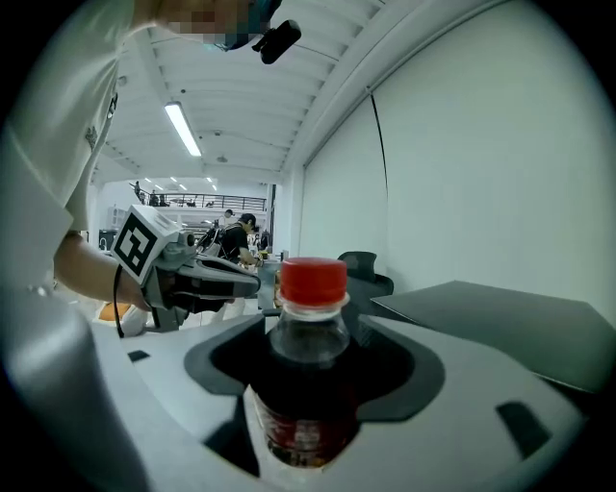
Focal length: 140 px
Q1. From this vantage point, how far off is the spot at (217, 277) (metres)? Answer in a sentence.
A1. The camera is 0.16 meters from the spot at (217, 277).

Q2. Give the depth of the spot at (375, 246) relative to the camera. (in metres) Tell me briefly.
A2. Looks like 1.02 meters.

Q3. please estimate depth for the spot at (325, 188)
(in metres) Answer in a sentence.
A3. Its depth is about 1.77 meters.

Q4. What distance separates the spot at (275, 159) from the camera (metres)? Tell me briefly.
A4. About 2.84 meters.

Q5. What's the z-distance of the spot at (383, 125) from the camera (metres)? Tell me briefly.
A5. Close to 0.87 meters.

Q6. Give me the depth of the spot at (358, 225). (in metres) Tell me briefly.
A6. 1.21 meters or so.

